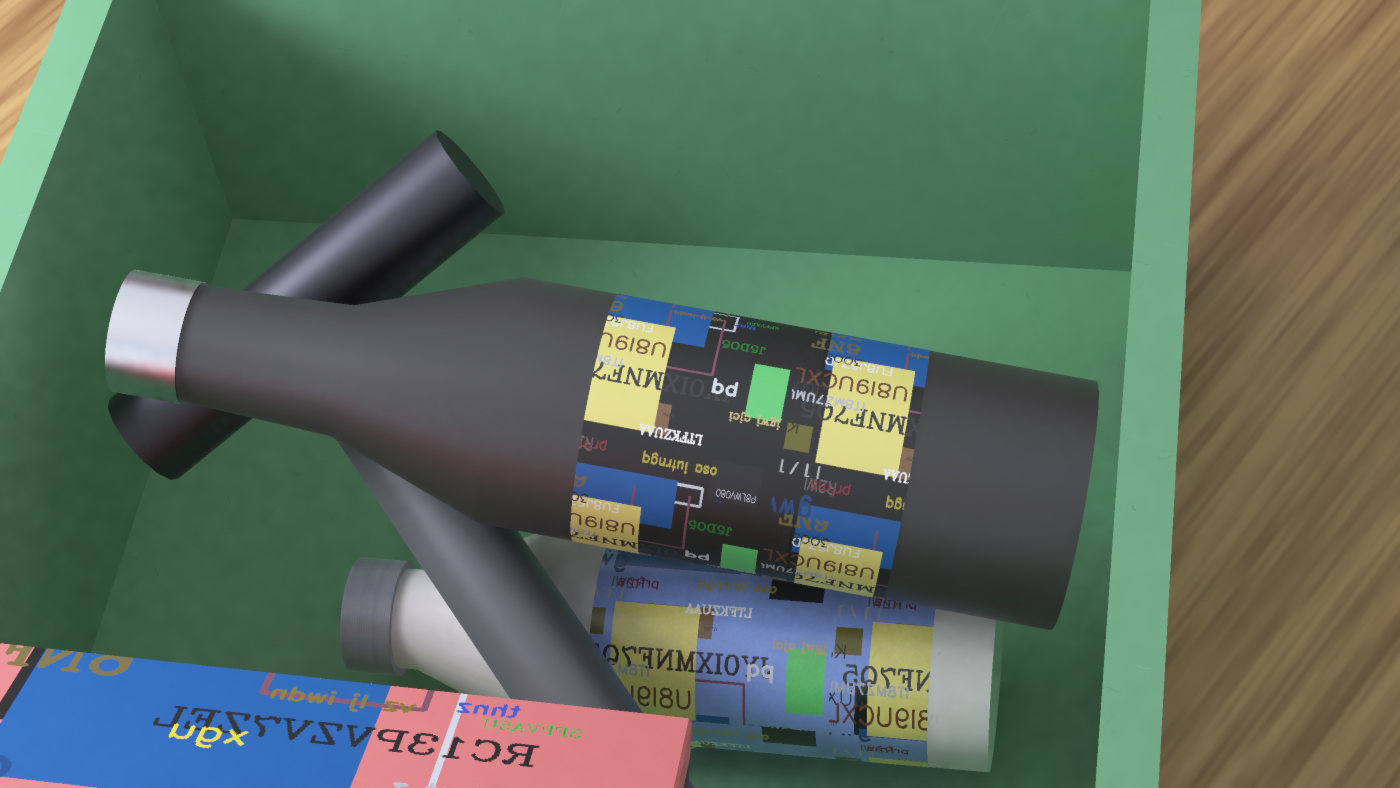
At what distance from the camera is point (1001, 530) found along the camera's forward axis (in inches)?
23.83

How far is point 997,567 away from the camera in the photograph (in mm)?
609

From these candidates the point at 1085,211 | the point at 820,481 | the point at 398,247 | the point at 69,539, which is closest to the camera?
the point at 820,481

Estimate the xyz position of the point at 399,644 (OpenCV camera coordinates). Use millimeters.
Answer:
(-77, 64, 687)

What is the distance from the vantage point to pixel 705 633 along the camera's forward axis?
0.660 meters

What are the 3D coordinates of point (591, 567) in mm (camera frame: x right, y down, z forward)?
(-27, 44, 672)

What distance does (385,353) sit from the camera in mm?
623

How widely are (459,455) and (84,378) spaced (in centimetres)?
14.9

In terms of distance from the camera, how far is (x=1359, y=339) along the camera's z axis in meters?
0.764

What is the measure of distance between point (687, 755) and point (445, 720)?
5.4 centimetres

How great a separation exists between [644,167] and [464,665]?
17.1 cm

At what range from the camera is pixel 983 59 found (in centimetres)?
71.9

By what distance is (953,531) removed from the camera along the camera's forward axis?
60.7 centimetres

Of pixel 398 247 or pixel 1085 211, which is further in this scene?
pixel 1085 211

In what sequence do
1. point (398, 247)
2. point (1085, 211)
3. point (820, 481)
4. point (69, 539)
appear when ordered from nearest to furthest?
point (820, 481)
point (398, 247)
point (69, 539)
point (1085, 211)

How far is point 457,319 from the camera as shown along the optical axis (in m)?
0.622

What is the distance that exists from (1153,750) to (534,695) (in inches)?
6.16

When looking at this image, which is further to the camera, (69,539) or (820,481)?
(69,539)

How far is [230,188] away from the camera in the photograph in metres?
0.812

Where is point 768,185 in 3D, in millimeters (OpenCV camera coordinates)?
(20, -60, 774)

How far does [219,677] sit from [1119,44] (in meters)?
0.289

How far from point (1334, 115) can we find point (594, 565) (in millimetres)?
291
